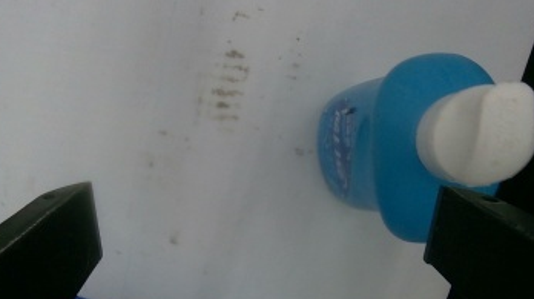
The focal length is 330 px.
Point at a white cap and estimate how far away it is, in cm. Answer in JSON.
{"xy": [477, 124], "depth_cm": 10.0}
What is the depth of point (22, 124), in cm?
32.2
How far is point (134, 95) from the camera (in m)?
0.306
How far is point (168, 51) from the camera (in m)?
0.298
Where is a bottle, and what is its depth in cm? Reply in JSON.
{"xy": [428, 128], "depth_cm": 11.5}
